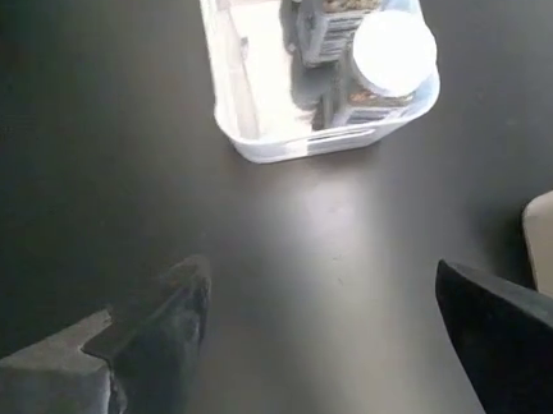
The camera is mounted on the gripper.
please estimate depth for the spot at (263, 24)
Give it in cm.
approx. 34.0 centimetres

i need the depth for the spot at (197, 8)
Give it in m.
approx. 0.339 metres

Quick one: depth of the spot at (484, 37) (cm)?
approx. 35.2 centimetres

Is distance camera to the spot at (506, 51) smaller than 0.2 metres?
no

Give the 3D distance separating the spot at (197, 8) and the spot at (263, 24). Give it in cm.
approx. 5.6 centimetres

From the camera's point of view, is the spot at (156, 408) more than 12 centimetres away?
no

